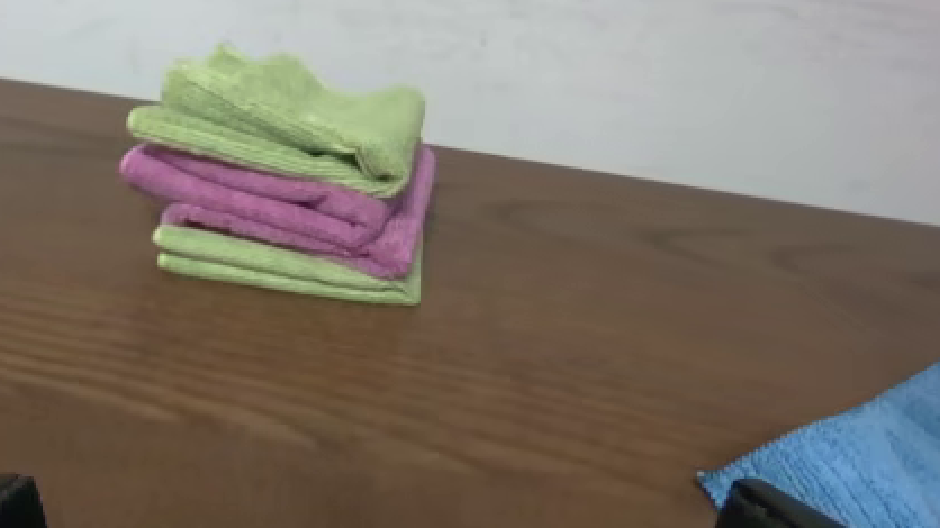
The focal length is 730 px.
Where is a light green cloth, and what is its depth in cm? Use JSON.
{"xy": [248, 111], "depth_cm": 38.8}
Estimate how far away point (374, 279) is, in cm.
41.3
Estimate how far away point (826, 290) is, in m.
0.497
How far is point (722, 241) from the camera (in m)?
0.540
